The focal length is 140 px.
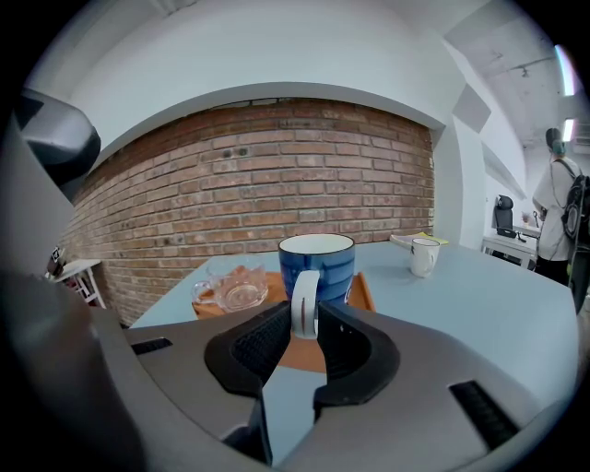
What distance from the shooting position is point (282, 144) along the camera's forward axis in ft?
1.684

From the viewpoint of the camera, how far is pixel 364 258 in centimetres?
46.7

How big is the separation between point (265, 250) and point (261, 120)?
564 millimetres

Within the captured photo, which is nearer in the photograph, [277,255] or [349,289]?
[349,289]

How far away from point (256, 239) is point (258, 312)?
526 millimetres

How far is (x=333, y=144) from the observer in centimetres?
53.1

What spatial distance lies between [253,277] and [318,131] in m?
0.613

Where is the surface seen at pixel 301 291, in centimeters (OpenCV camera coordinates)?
(0.1, 4.3, 10.2)

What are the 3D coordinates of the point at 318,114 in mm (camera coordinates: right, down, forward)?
(76, -525, 495)

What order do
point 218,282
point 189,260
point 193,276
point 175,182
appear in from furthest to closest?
point 189,260, point 175,182, point 193,276, point 218,282

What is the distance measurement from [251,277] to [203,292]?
0.080m

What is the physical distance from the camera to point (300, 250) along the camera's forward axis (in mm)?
150

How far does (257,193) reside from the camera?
1.789ft

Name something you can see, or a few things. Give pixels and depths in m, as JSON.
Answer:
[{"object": "orange tray", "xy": [365, 296], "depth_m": 0.166}, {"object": "blue mug", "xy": [318, 262], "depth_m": 0.115}]

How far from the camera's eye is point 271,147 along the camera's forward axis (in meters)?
0.511

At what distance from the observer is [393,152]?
0.558 m

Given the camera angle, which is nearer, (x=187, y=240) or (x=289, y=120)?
(x=289, y=120)

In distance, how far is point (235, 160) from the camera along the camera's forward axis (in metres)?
0.507
